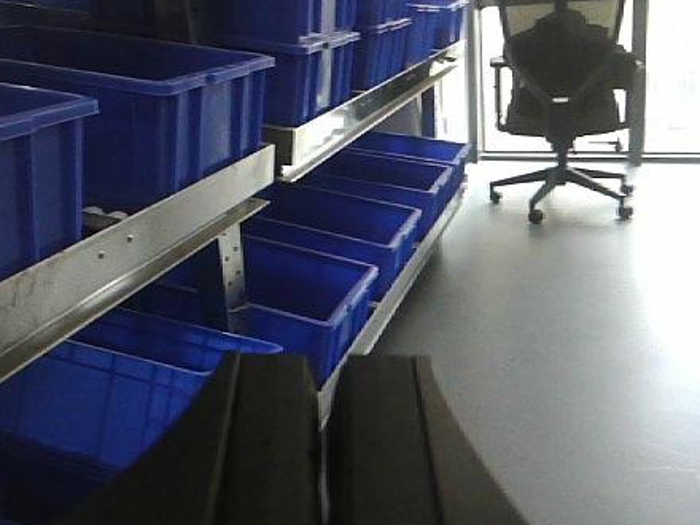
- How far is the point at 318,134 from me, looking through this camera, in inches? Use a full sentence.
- Along the camera's viewing axis, the point at 318,134 is 59.7 in out.
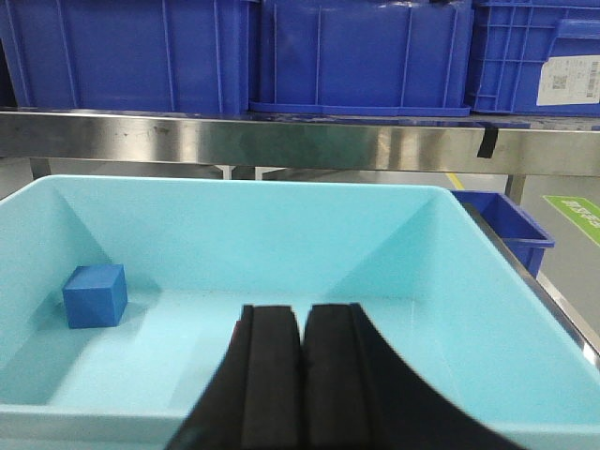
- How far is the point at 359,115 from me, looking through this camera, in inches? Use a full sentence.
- Along the camera's viewing axis, the point at 359,115 is 28.9 in out.
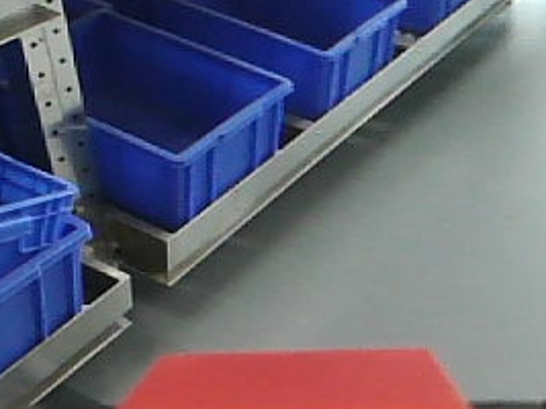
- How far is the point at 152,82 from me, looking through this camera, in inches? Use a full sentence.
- Along the camera's viewing axis, the point at 152,82 is 79.9 in out.
